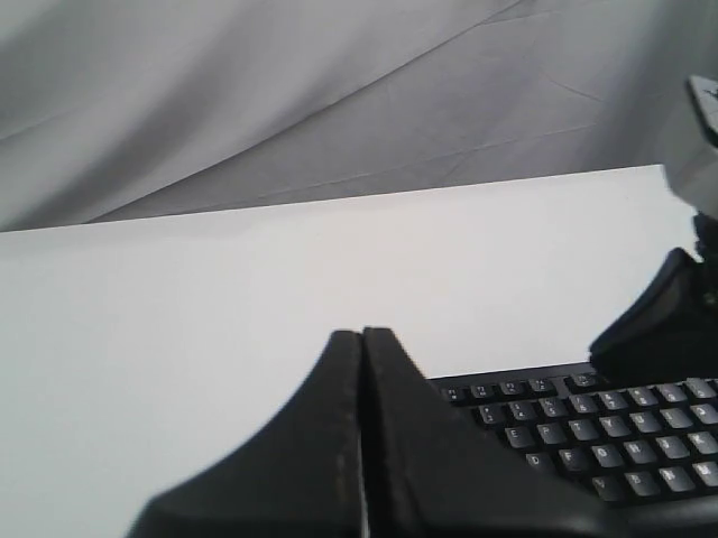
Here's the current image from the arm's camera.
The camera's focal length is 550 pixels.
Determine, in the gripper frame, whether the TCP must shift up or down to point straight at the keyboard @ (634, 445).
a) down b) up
a)
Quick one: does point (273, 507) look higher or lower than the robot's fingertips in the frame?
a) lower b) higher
a)
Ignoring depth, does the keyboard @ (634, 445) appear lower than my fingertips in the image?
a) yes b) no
a)
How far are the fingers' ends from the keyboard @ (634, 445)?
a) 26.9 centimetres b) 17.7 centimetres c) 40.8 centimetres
a)
